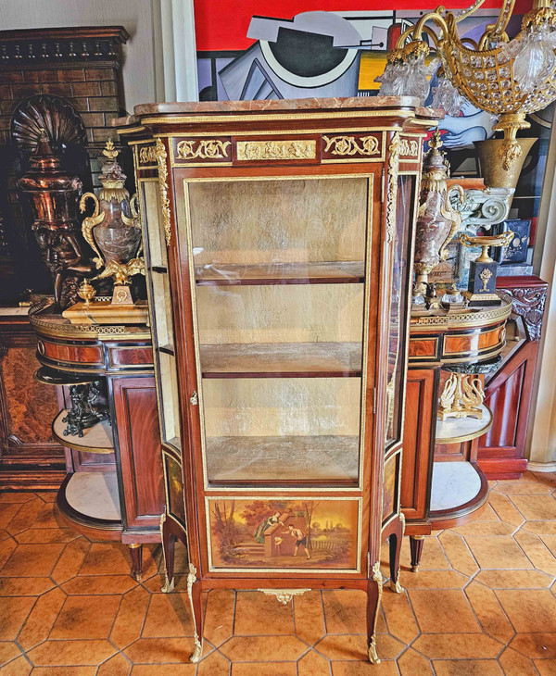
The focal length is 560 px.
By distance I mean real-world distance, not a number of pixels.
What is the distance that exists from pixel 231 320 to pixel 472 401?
3.97 feet

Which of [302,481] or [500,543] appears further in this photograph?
[500,543]

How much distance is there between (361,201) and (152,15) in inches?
57.7

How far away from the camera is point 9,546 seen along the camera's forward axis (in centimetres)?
259

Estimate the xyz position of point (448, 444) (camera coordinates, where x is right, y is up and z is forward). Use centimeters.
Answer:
(82, -51, 270)

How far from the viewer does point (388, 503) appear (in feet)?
6.79

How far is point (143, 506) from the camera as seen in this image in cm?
228

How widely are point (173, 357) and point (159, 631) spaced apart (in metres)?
1.06

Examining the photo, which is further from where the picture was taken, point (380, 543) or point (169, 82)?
point (169, 82)

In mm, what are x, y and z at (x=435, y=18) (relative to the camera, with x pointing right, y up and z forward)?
(481, 973, 1708)

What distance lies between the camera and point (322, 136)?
62.2 inches

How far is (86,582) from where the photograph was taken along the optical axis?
2.36 m

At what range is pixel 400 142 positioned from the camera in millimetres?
1633

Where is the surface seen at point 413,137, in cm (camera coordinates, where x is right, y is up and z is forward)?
(42, 61, 172)

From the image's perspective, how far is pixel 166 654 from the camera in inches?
79.6

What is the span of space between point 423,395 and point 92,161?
5.90 ft

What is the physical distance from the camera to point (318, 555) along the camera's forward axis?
1.96 m

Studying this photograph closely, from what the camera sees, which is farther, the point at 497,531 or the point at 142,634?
the point at 497,531

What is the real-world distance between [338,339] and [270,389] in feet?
1.06

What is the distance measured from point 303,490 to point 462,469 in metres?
1.07

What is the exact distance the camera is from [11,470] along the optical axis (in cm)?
300
